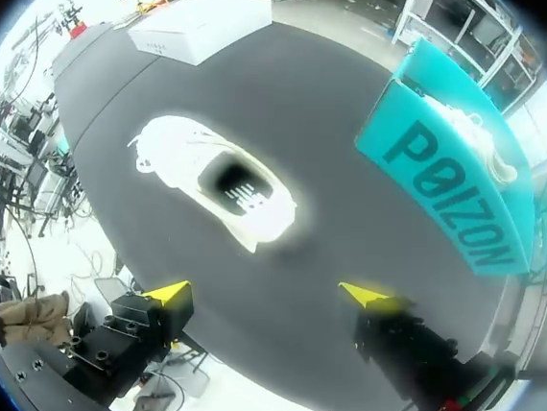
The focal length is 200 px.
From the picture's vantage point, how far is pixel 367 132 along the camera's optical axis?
0.27 meters

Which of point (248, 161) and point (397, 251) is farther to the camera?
point (397, 251)

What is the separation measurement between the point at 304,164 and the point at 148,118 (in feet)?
1.10

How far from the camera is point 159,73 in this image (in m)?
0.38

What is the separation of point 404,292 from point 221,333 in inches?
11.43

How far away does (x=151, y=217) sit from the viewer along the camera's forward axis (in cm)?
28.7

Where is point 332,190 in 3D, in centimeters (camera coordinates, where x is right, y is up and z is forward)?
(8.8, 2.3, 29.5)

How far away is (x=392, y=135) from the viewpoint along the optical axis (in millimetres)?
231

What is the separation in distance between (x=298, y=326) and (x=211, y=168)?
9.19 inches

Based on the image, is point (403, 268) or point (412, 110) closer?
point (412, 110)

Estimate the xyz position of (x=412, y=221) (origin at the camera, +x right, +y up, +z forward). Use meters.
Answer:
(0.232, -0.024, 0.281)

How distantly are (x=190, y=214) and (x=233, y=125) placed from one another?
0.17m

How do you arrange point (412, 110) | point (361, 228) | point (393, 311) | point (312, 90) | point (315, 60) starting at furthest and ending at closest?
point (315, 60), point (312, 90), point (361, 228), point (412, 110), point (393, 311)

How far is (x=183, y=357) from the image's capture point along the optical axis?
72.4 cm

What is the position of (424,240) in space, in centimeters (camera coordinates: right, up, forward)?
(26.0, -5.7, 27.3)

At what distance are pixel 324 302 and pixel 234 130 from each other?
30.4 centimetres

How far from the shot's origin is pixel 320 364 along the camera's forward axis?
229 millimetres

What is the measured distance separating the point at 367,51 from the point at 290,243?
1.795 feet

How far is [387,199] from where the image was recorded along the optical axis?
0.29 metres

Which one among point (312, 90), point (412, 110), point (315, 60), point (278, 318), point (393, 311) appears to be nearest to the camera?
point (393, 311)

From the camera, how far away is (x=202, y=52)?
0.35m

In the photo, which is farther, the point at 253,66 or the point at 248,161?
the point at 253,66

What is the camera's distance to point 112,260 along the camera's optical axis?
984 millimetres
